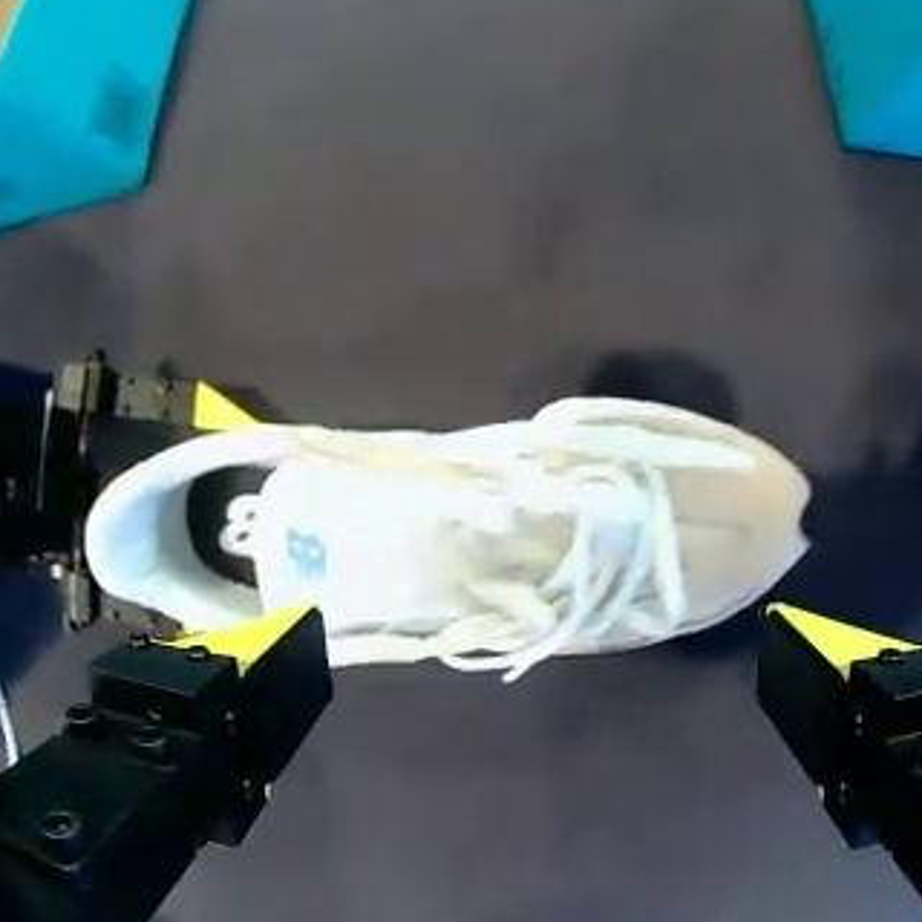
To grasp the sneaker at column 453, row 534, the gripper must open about 7.9 cm.
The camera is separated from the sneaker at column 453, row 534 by 19.4 cm.
